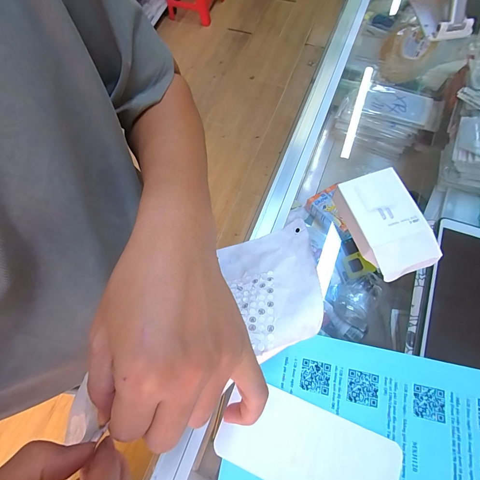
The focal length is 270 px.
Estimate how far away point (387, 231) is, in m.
0.284
